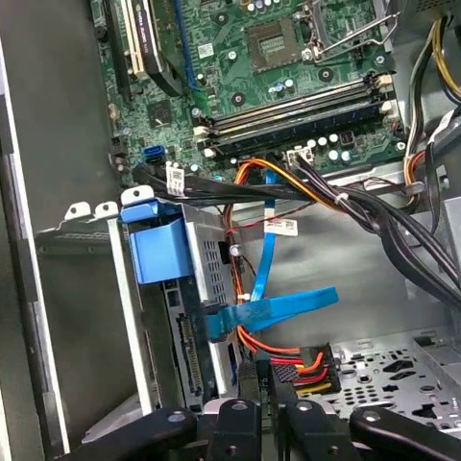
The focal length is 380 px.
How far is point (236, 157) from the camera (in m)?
0.32
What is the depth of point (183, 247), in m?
0.19
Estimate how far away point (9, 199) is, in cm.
19.0
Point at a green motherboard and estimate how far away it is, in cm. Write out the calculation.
Position in the image: (241, 62)
Opposite edges: (107, 90), (390, 90)
Size in the image = 390 - 107 = 283 px
Real size ≈ 24.9 cm
Depth = focal length * real size / size in the image = 380 * 24.9 / 283 = 33.4 cm
